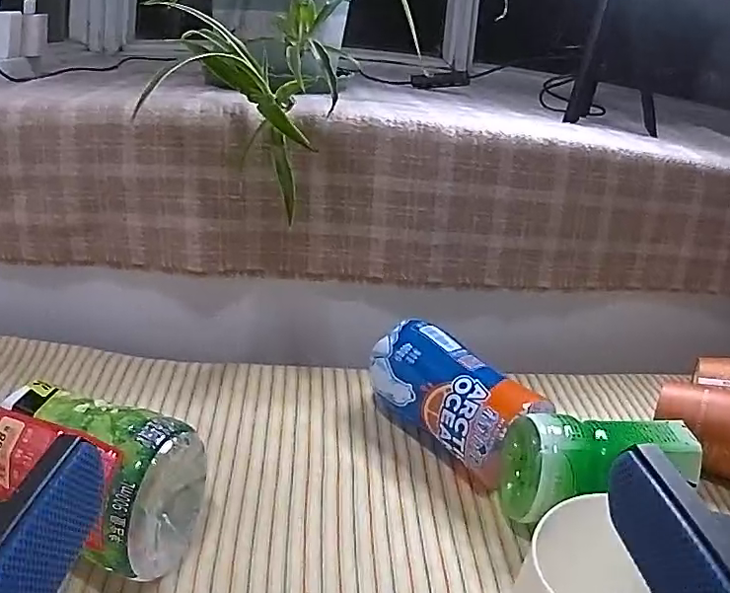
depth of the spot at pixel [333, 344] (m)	0.516
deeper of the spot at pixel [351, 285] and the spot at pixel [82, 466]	spot at pixel [351, 285]
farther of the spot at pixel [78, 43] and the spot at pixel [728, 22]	spot at pixel [728, 22]
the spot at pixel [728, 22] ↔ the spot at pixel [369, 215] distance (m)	1.282
